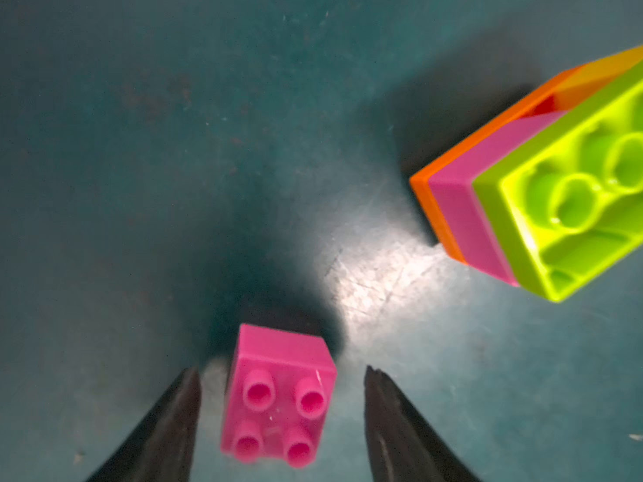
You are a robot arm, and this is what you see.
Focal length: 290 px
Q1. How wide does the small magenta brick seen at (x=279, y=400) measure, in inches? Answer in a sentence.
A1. The small magenta brick seen at (x=279, y=400) is approximately 1.2 inches in width.

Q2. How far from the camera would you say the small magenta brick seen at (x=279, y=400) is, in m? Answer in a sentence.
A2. In this image, the depth of the small magenta brick seen at (x=279, y=400) is roughly 0.087 metres.

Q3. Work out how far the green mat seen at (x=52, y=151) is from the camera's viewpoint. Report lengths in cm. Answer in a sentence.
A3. From the viewpoint of this photo, the green mat seen at (x=52, y=151) is 8.8 centimetres away.

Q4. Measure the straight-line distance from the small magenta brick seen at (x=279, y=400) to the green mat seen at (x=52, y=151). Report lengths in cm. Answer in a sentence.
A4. The green mat seen at (x=52, y=151) lies at a distance from the small magenta brick seen at (x=279, y=400) of about 9.8 centimetres.

